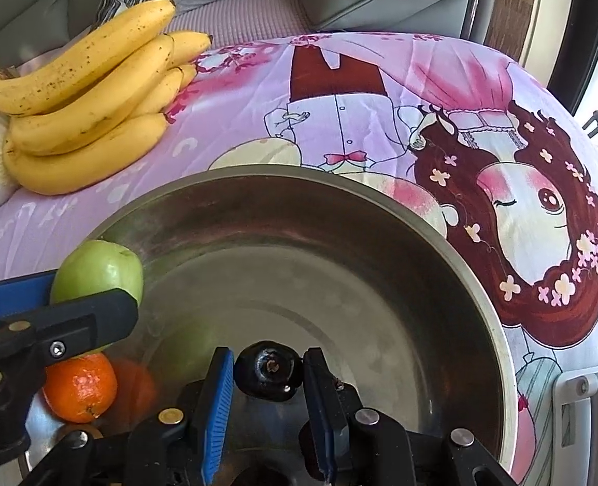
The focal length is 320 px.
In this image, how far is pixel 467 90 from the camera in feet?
0.76

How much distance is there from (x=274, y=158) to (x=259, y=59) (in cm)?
16.2

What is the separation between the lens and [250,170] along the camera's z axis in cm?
15.5

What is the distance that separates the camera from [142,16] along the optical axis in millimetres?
171

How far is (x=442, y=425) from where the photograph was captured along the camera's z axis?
0.362ft

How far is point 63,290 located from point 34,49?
120.3 cm

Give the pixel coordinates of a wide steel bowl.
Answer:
(456,280)

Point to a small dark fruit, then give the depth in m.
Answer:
(270, 371), 0.111 m

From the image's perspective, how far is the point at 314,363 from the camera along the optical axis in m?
0.10

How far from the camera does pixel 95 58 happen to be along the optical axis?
173 millimetres

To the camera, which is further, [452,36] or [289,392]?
[452,36]

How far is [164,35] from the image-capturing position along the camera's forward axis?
0.21 meters

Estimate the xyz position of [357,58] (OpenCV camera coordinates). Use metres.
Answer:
(0.061, -0.179, 0.269)

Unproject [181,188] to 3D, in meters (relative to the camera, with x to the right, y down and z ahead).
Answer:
(-0.059, -0.029, 0.154)

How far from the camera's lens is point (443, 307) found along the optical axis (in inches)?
4.88

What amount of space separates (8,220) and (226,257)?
238 mm

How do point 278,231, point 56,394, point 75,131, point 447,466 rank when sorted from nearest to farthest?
point 447,466 < point 56,394 < point 278,231 < point 75,131

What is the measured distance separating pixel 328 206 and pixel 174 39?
0.20m

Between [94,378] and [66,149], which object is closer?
[94,378]
